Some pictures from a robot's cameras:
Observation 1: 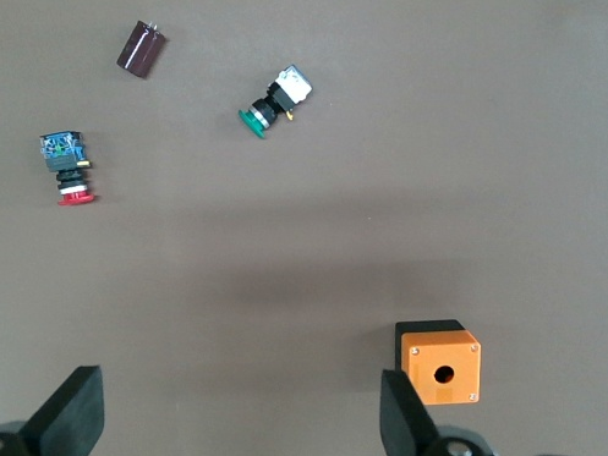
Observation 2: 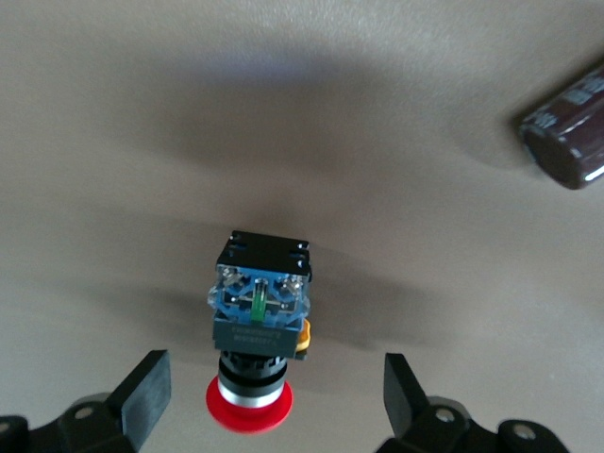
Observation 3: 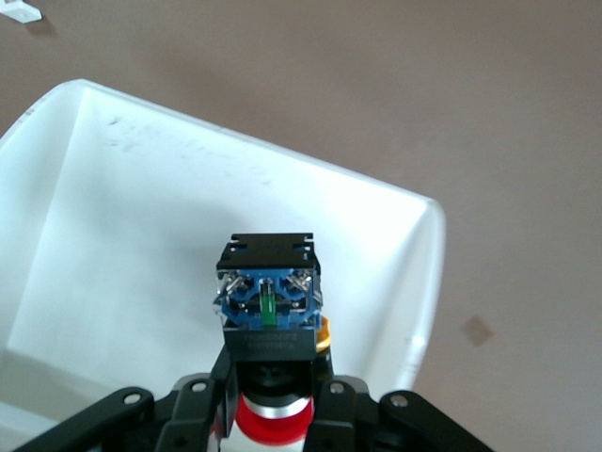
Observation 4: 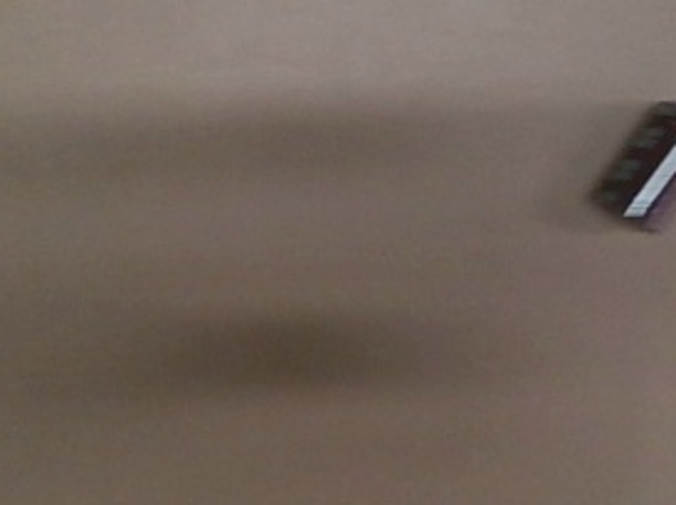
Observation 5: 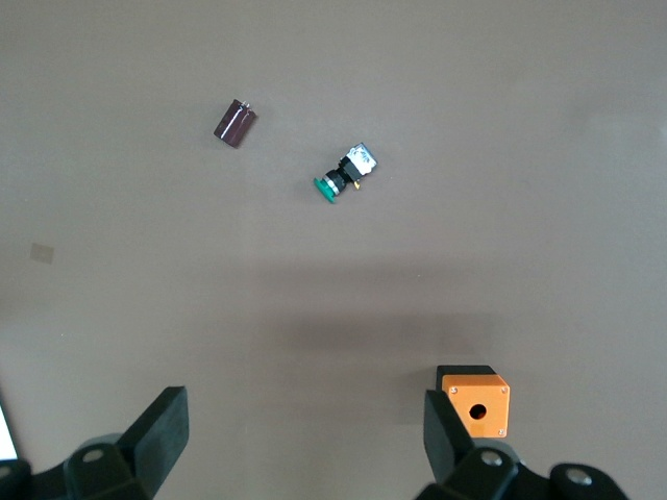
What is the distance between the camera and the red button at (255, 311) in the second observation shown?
It's about 13 cm away.
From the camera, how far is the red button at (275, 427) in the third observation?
About 14 cm.
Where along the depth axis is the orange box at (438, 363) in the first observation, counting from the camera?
53 cm from the camera.
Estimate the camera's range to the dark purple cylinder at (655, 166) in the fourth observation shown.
Estimated at 39 cm.
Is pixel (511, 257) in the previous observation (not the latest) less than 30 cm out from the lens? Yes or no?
no
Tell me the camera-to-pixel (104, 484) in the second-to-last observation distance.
Close to 44 cm.
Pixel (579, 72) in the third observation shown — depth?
37 cm.
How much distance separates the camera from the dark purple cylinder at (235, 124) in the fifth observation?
50 cm.
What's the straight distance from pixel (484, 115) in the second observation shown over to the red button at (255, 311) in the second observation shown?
Close to 11 cm.
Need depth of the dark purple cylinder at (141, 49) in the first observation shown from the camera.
About 47 cm from the camera.
